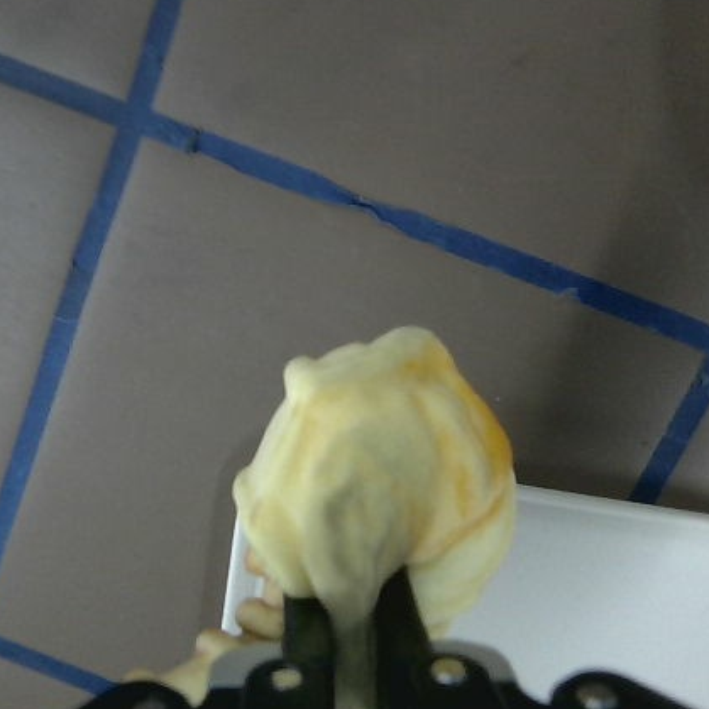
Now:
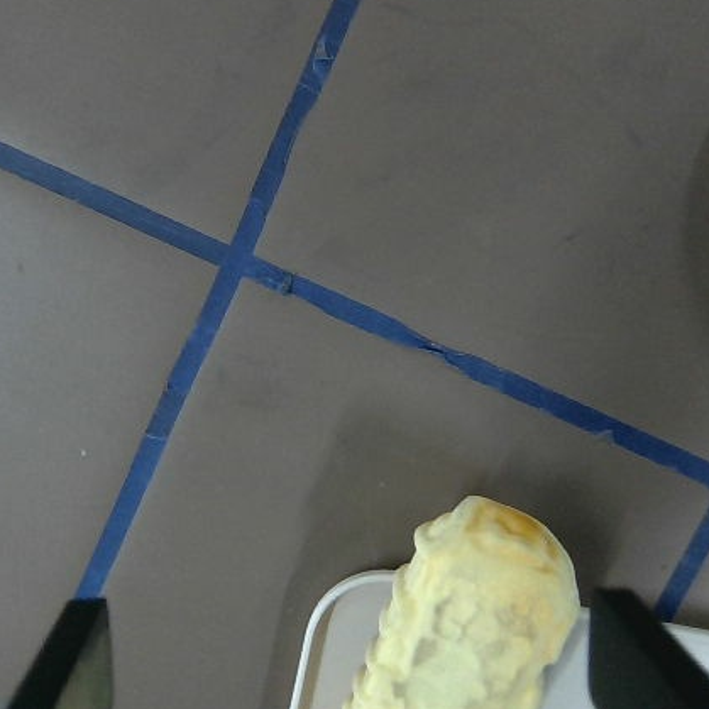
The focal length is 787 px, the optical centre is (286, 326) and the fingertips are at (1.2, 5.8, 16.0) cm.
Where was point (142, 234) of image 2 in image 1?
[31, 95]
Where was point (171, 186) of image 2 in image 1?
[56, 39]
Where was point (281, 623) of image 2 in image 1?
[216, 514]
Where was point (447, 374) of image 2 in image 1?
[380, 233]
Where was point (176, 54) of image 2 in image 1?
out of view
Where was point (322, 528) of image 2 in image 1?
[253, 412]
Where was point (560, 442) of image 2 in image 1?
[517, 304]
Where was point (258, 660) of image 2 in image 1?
[192, 553]
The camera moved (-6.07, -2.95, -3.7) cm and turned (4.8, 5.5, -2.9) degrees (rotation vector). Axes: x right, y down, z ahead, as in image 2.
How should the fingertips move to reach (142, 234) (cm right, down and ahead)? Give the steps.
In image 1: (31, 95)
Lens distortion: small
With the camera's turn undone = (31, 95) rotated by (-4.8, -5.5, 2.9) degrees = (-38, 144)
Parallax in x = -38 - 142 = -180 px
Pixels from centre = -38 - 286 = -324 px
Depth = (focal length · move right - pixels from centre · move ahead) / parallax = (787 · (-6.07) - (-324) · (-3.7)) / (-180) = (-4777.09 - 1198.8) / (-180) = -5975.89 / (-180) = 33.2 cm
Right of the camera = (x - centre x) · depth / focal length = (142 - 286) · 33.2 / 787 = -6.1 cm
Down from the camera = (y - centre y) · depth / focal length = (234 - 326) · 33.2 / 787 = -3.9 cm
From the fingertips = (right, down, depth) - fingertips = (-6.1, -3.9, 33.2) - (1.2, 5.8, 16.0) = (-7.3, -9.7, 17.2) cm
Between the fingers? no
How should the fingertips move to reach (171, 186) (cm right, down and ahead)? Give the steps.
In image 1: (56, 39)
Lens distortion: small
With the camera's turn undone = (56, 39) rotated by (-4.8, -5.5, 2.9) degrees = (-8, 91)
Parallax in x = -8 - 171 = -179 px
Pixels from centre = -8 - 286 = -294 px
Depth = (focal length · move right - pixels from centre · move ahead) / parallax = (787 · (-6.07) - (-294) · (-3.7)) / (-179) = (-4777.09 - 1087.8) / (-179) = -5864.89 / (-179) = 32.8 cm
Right of the camera = (x - centre x) · depth / focal length = (171 - 286) · 32.8 / 787 = -4.8 cm
Down from the camera = (y - centre y) · depth / focal length = (186 - 326) · 32.8 / 787 = -5.8 cm
From the fingertips = (right, down, depth) - fingertips = (-4.8, -5.8, 32.8) - (1.2, 5.8, 16.0) = (-6.0, -11.6, 16.8) cm
Between the fingers? no
